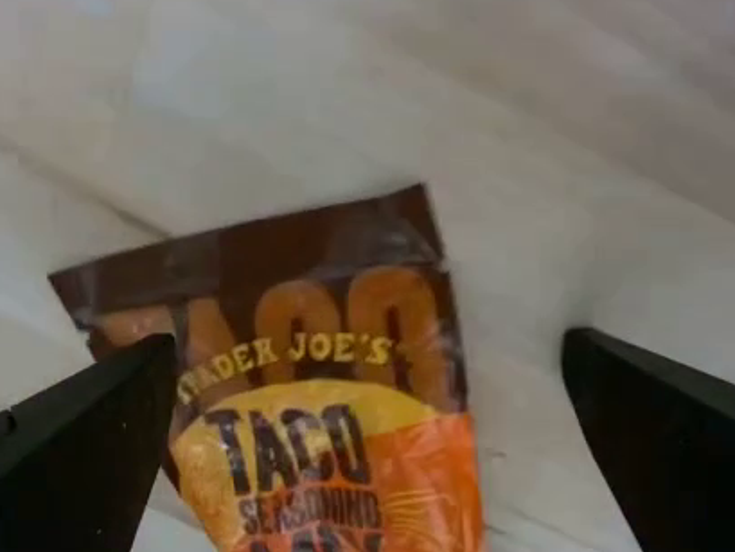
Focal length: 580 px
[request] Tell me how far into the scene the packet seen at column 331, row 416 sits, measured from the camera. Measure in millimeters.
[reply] I'd estimate 109 mm.
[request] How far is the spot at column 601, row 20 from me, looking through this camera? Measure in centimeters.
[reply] About 7.8 cm from the camera.
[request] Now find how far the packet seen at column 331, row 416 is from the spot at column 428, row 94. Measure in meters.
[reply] It's about 0.060 m.
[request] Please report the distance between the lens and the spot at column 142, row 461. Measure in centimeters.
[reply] Depth: 8.9 cm.
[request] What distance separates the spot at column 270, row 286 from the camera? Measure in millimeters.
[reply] About 103 mm.
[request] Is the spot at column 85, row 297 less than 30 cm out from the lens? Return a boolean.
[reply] True
